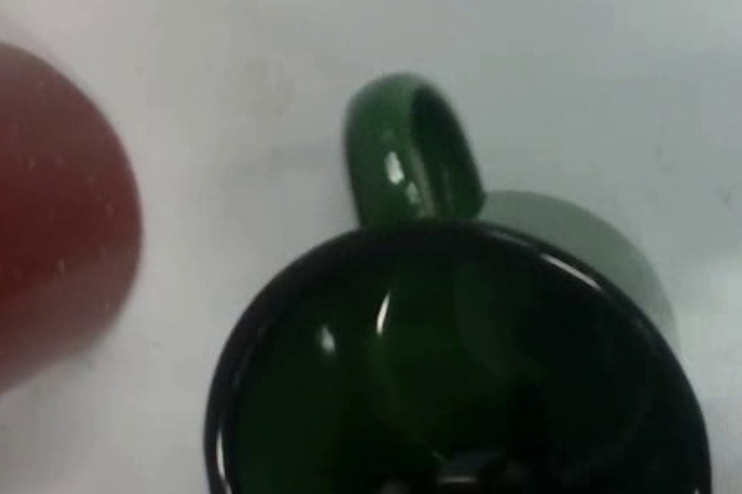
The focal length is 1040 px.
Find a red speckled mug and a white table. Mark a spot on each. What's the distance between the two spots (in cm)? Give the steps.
Red speckled mug: pixel (14, 211), depth ≈ 23.4 cm
White table: pixel (703, 4), depth ≈ 24.5 cm
Gap across the image ≈ 16.2 cm
Depth gap = 24.5 - 23.4 = 1.1 cm
Distance = sqrt(gap across the image^2 + depth gap^2) = sqrt(16.2^2 + 1.1^2) = 16.2 cm
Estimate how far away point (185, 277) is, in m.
0.28
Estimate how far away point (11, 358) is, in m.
0.24
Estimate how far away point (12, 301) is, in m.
0.23
